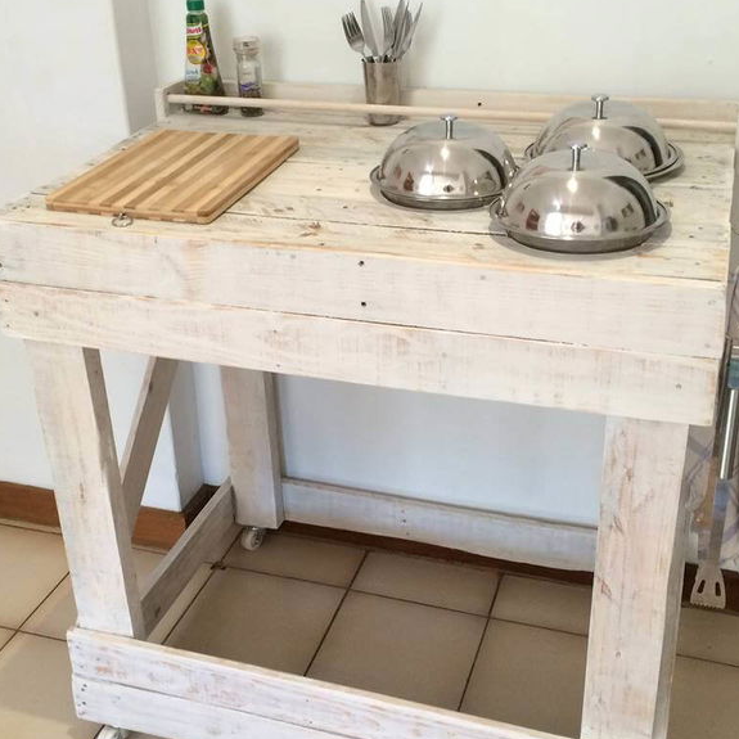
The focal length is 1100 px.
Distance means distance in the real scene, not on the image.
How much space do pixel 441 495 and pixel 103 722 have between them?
74 centimetres

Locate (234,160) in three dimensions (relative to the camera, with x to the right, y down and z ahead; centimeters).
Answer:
(-19, -29, 153)

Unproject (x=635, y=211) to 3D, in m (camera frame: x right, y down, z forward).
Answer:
(0.30, -0.18, 1.23)

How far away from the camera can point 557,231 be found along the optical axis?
1230 mm

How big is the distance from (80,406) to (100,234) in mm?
285

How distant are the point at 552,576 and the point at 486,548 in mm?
164

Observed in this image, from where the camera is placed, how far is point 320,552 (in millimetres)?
2222

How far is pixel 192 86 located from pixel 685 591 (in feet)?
4.17

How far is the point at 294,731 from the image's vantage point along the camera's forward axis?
5.28 ft

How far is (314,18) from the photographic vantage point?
70.8 inches

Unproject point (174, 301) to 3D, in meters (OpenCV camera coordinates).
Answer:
(-0.24, -0.08, 1.36)

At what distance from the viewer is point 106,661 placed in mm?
1695

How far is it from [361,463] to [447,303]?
0.94 metres

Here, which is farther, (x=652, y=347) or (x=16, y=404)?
(x=16, y=404)

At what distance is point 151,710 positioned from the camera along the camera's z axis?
1.70m

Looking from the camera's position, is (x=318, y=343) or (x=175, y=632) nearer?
(x=318, y=343)

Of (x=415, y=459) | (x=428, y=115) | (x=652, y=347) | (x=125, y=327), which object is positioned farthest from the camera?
(x=415, y=459)

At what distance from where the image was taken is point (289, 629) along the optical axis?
2012 mm

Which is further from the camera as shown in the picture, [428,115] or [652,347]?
[428,115]

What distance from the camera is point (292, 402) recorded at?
2.14m

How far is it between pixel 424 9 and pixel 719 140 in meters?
0.50

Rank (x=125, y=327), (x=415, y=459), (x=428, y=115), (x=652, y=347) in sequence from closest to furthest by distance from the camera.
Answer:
(x=652, y=347) → (x=125, y=327) → (x=428, y=115) → (x=415, y=459)

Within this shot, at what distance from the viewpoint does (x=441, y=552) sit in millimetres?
2175
